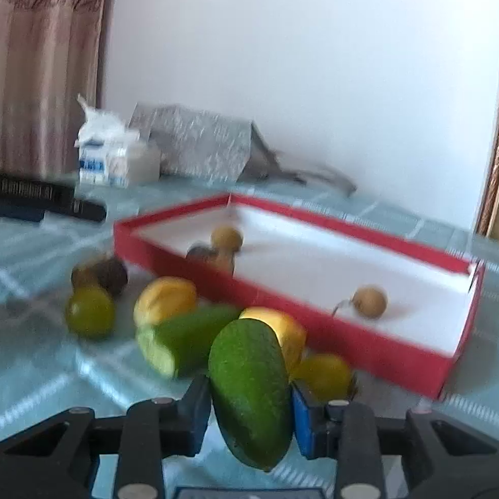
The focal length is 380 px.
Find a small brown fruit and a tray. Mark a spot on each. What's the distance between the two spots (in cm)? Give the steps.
Small brown fruit: pixel (225, 237), depth ≈ 36.9 cm
Tray: pixel (298, 262), depth ≈ 37.6 cm
Offset across the image ≈ 7.7 cm
Depth offset = 37.6 - 36.9 = 0.7 cm
Distance = √(offset across the image² + depth offset²) = √(7.7² + 0.7²) = 7.7 cm
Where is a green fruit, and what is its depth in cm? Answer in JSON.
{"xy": [247, 370], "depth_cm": 13.0}
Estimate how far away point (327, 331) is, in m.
0.24
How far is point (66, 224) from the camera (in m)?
0.44
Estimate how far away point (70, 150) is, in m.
1.17
